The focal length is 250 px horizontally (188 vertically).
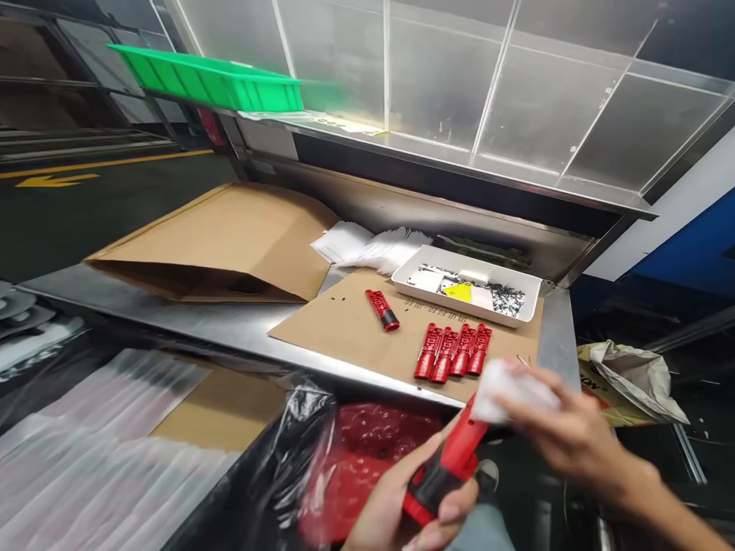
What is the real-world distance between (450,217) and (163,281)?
0.713 meters

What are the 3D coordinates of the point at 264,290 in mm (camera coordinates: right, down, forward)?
(-213, 45, 710)

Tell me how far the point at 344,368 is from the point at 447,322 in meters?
0.248

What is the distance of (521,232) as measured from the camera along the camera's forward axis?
0.721 metres

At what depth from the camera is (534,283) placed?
638 millimetres

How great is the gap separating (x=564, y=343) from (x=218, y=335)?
79.5cm

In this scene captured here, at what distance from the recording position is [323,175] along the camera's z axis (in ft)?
2.779

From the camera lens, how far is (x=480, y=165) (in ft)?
1.681

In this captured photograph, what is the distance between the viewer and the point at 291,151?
0.787m

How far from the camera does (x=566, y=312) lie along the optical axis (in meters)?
0.586

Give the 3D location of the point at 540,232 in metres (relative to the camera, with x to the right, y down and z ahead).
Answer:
(0.580, -0.201, 0.722)

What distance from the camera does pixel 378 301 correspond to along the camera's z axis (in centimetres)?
66.7

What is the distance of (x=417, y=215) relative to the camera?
798 millimetres

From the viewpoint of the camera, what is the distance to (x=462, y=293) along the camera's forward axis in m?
0.647

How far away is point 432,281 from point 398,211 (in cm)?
32.2

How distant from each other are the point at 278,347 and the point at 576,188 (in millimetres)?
843

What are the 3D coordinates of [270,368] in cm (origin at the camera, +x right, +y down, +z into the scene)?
(-20.6, 29.2, 72.8)
